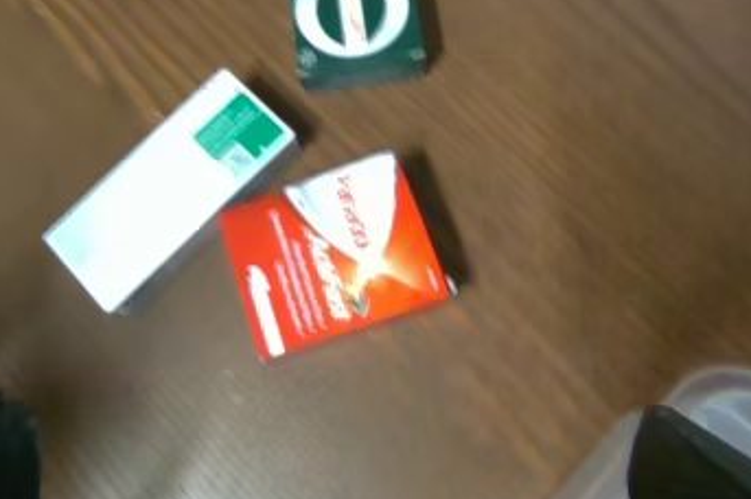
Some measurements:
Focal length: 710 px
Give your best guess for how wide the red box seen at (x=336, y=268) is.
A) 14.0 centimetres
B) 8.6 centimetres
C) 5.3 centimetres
B
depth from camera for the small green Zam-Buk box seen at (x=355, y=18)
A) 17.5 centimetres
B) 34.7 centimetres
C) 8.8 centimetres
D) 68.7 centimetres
B
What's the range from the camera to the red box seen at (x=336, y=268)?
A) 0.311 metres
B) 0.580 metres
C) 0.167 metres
A
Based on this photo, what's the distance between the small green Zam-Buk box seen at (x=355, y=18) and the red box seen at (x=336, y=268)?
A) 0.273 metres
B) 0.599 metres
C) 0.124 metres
C
